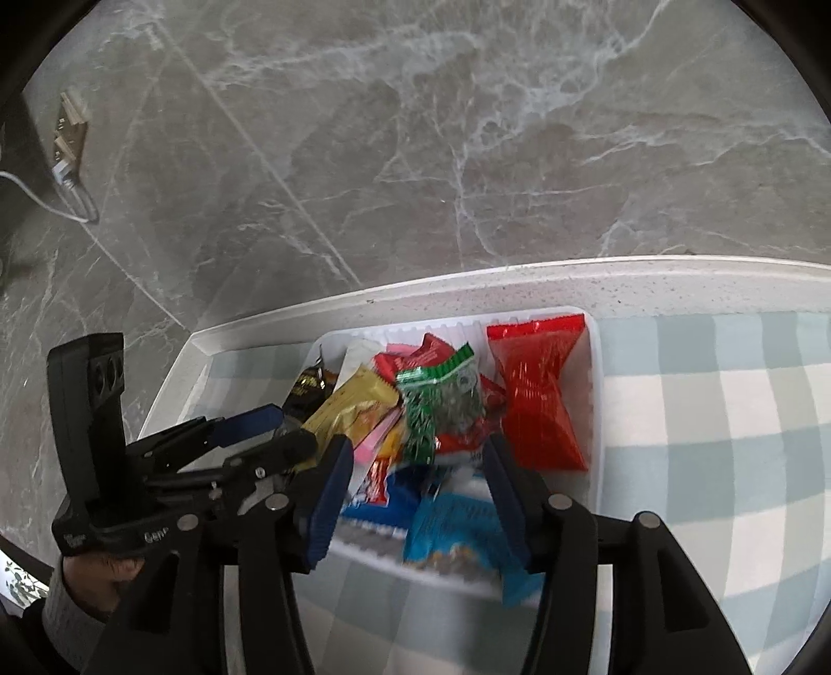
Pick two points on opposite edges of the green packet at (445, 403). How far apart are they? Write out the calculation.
Actual span ≈ 4.8 cm
Edge pixels: (404, 407), (481, 400)
Span in the image = sqrt((481 - 404)^2 + (407 - 400)^2) = 77 px
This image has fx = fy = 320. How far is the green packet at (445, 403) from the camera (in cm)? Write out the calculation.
Depth = focal length * actual span / span in the image = 320 * 4.8 / 77 = 19.9 cm
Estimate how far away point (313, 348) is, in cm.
32.3
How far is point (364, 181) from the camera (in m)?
0.19
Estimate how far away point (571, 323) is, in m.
0.20
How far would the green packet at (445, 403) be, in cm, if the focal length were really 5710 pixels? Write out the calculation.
Depth = focal length * actual span / span in the image = 5710 * 4.8 / 77 = 355.9 cm
